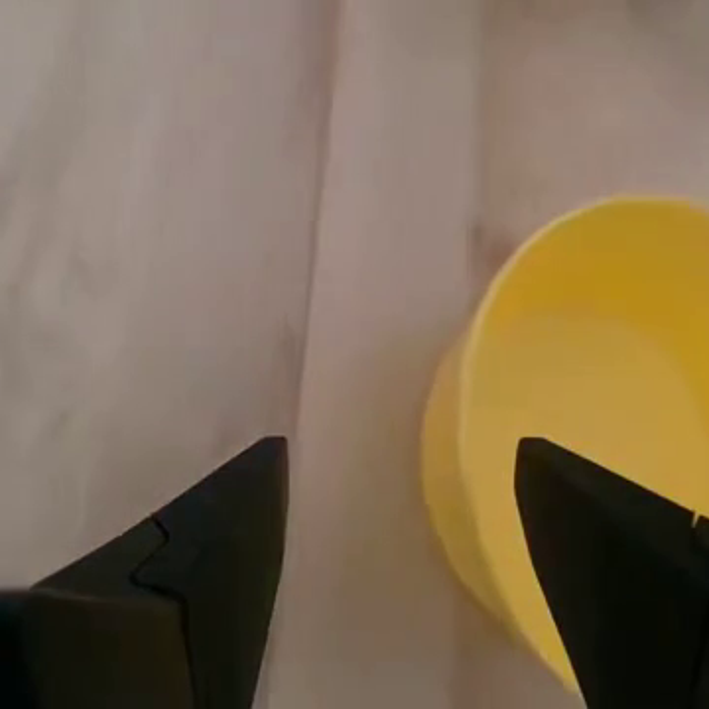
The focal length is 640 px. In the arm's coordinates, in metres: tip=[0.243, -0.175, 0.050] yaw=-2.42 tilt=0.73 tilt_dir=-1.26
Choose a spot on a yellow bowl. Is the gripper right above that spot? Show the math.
Yellow bowl: at (650, 351)
Going straight down, the gripper lands at: (309, 502)
Error right in the picture ≈ 0.106 m
Error up in the picture ≈ 0.048 m
Picture right, in the arm's axes = (cos(yaw), sin(yaw)) = (cos(-2.42), sin(-2.42)) = (-0.751, -0.661)
Picture up, in the arm's axes = (-sin(yaw), cos(yaw)) = (0.661, -0.751)
Move = error right × picture right + error up × picture up = 0.106 × (-0.751, -0.661) + 0.048 × (0.661, -0.751) = (-0.048, -0.106) m
Goal = tip + move = (0.243, -0.175) + (-0.048, -0.106) = (0.195, -0.281) m
Length of the move = √((-0.048)² + (-0.106)²) = 0.116 m
Lined up (within 0.02 m)? 0.116 ≥ 0.02, so no
